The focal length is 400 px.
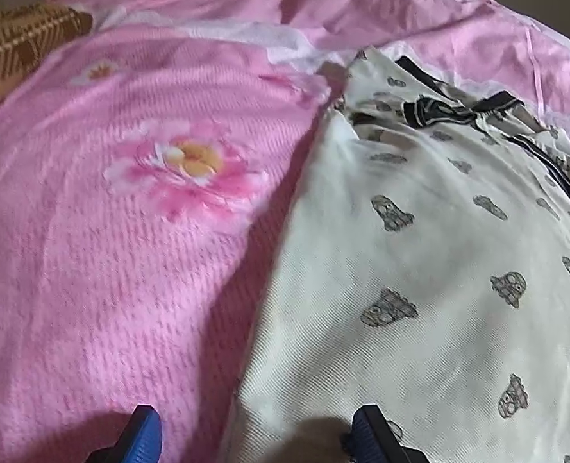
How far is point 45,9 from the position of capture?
388 millimetres

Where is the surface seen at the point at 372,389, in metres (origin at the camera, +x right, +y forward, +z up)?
(0.031, 0.124, -0.053)

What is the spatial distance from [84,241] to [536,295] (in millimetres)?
206

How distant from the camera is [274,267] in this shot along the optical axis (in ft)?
0.49

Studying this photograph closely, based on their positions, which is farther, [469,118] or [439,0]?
[439,0]

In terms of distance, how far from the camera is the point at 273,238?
17.0cm

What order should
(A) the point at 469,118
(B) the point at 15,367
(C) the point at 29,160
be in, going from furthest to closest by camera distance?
(A) the point at 469,118, (C) the point at 29,160, (B) the point at 15,367

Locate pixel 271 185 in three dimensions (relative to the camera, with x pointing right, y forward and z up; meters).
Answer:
(-0.006, 0.196, 0.023)

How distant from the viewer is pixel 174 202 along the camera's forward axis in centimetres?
16.7

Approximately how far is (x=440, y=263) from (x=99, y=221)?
0.482ft

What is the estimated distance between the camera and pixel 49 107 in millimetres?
207

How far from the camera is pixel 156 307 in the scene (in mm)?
135

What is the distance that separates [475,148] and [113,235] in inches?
10.35

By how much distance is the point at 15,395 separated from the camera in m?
0.10

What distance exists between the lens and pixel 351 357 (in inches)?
5.16

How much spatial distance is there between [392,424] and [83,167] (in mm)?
171

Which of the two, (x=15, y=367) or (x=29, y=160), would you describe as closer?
(x=15, y=367)

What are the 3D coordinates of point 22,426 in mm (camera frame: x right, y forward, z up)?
(-89, 98, -61)

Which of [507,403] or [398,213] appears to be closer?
[507,403]

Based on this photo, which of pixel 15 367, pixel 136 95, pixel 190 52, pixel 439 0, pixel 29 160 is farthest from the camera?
pixel 439 0

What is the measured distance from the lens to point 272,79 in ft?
1.16

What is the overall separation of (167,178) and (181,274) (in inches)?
2.08

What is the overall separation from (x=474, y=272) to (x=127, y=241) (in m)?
0.15
